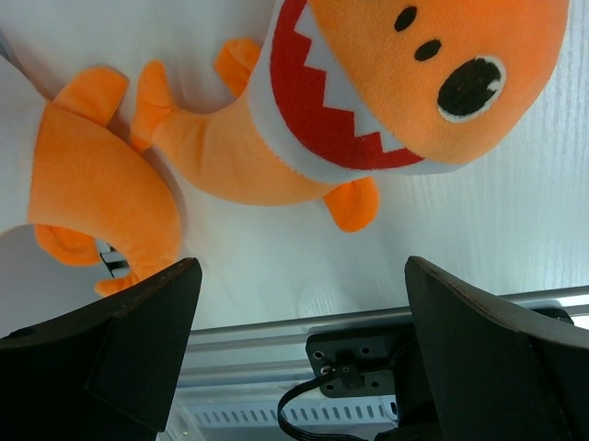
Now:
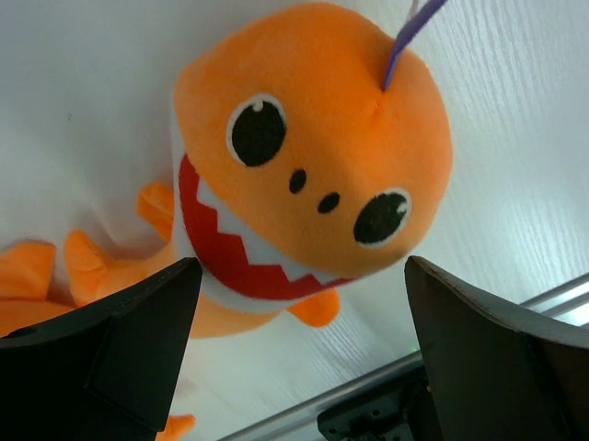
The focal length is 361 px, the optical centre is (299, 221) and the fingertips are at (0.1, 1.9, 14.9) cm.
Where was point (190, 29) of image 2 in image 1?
out of view
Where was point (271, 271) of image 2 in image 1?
[341, 118]
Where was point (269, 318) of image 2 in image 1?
[310, 196]
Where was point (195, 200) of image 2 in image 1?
[292, 29]
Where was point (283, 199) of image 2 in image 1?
[383, 36]
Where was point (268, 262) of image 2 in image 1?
[343, 106]
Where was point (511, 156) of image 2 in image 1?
out of view
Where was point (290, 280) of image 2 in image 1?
[356, 135]
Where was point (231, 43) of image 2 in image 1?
out of view
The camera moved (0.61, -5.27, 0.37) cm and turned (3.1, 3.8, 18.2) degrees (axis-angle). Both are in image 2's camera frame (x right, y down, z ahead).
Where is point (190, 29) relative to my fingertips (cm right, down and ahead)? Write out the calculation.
Same point in image 1: out of view, so can't triangulate
Depth by eye ≈ 17.5 cm
Right of the camera = (x − centre x) × depth / focal length = (190 − 299) × 17.5 / 361 = -5.3 cm
Down from the camera = (y − centre y) × depth / focal length = (29 − 221) × 17.5 / 361 = -9.3 cm
From the fingertips = (right, down, depth) − fingertips = (-5.3, -9.3, 17.5) − (0.1, 1.9, 14.9) = (-5.4, -11.2, 2.6) cm
Between the fingers? no
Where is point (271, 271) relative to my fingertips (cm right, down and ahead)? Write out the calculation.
Same point in image 1: (341, 118)
Lens distortion: small
Corrected for the turn = (341, 118) rotated by (-3.1, -3.8, -18.2) degrees = (286, 135)
Shift in y = 135 − 271 = -136 px
Pixels from centre = 135 − 221 = -86 px
Depth = (focal length × move down − pixels from centre × move ahead) / shift = (361 × (-5.27) − (-86) × 0.37) / (-136) = (-1902.47 − (-31.82)) / (-136) = -1870.65 / (-136) = 13.8 cm
Right of the camera = (x − centre x) × depth / focal length = (271 − 299) × 13.8 / 361 = -1.1 cm
Down from the camera = (y − centre y) × depth / focal length = (271 − 221) × 13.8 / 361 = 1.9 cm
From the fingertips = (right, down, depth) − fingertips = (-1.1, 1.9, 13.8) − (0.1, 1.9, 14.9) = (-1.2, 0.0, -1.1) cm
Between the fingers? yes
